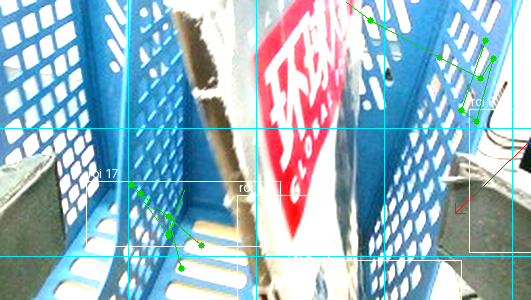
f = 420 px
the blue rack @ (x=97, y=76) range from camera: 320 millimeters
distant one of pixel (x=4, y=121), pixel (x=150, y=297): Pixel (x=150, y=297)
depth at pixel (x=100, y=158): 361 millimeters
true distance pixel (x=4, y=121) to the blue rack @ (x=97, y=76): 102 millimeters
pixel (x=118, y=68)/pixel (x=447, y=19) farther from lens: Pixel (x=118, y=68)
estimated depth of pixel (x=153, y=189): 274 millimeters
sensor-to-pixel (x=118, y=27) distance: 300 millimeters
